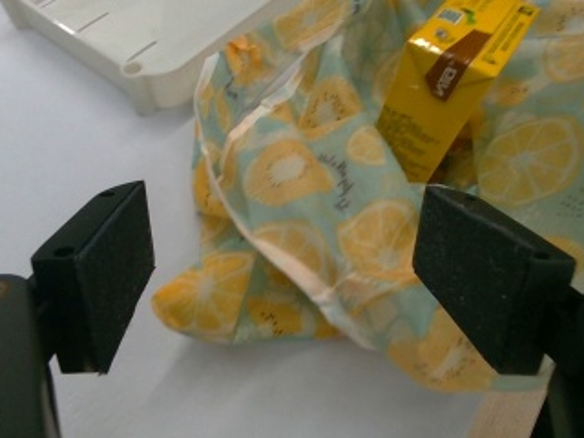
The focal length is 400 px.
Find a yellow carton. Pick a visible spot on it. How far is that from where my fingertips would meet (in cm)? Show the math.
Where the fingertips would meet: pixel (274, 202), depth ≈ 10.8 cm
Yellow carton: pixel (460, 50), depth ≈ 16.9 cm
Forward = object depth - fingertip depth = 16.9 - 10.8 = 6.1 cm
Right of the fingertips ≈ 8.3 cm
Down from the fingertips ≈ -6.8 cm
Total distance = √(forward² + right² + down²) = √(6.1² + 8.3² + (-6.8)²) = 12.3 cm
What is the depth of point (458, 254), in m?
0.091
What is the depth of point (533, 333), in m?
0.077
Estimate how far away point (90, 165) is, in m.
0.272
